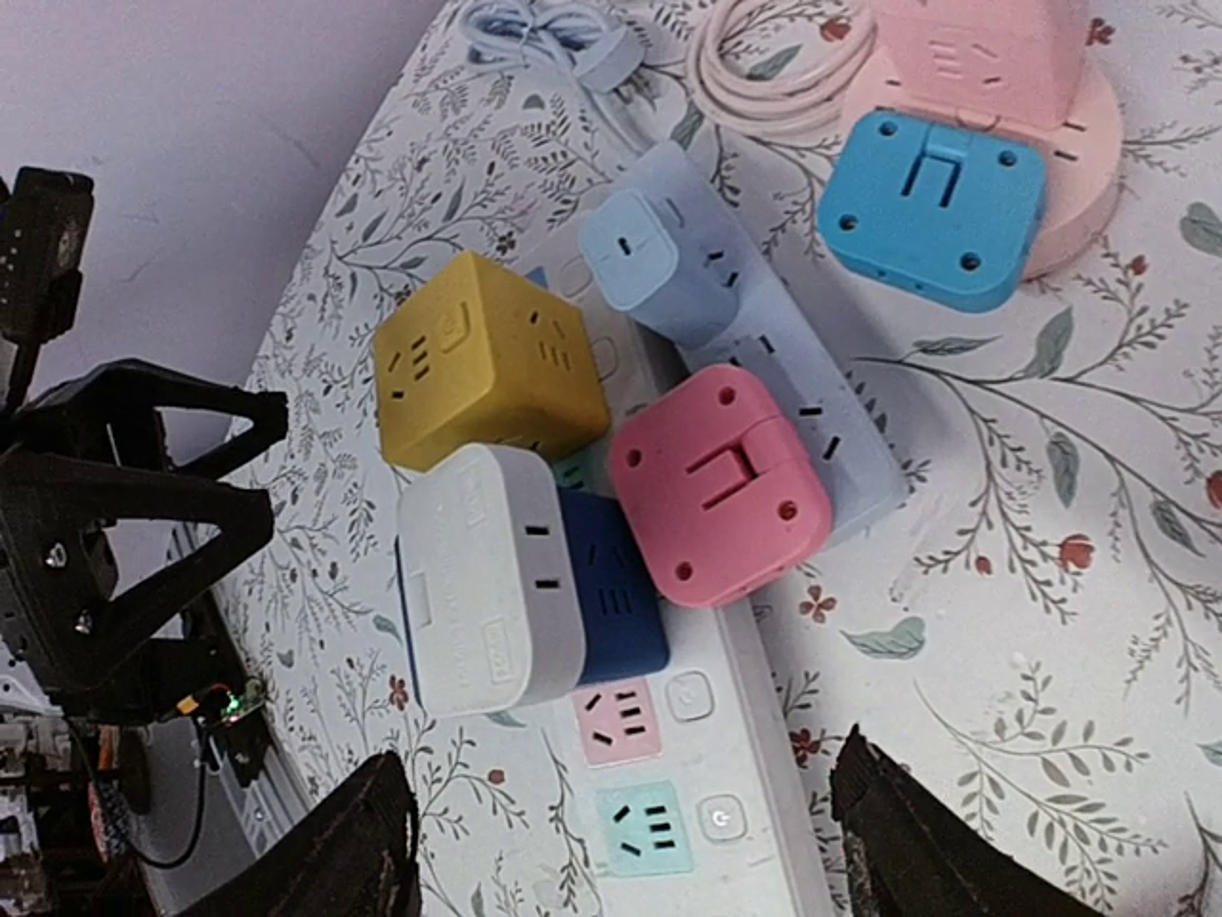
1. Is the pink plug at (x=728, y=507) more than 3 cm in width?
Yep.
2. The pink plug stays where it is. Does the yellow cube at (x=482, y=358) need to be moved left or right to reach it?
right
3. Against the yellow cube at (x=482, y=358), is the pink plug down or up in the picture?
down
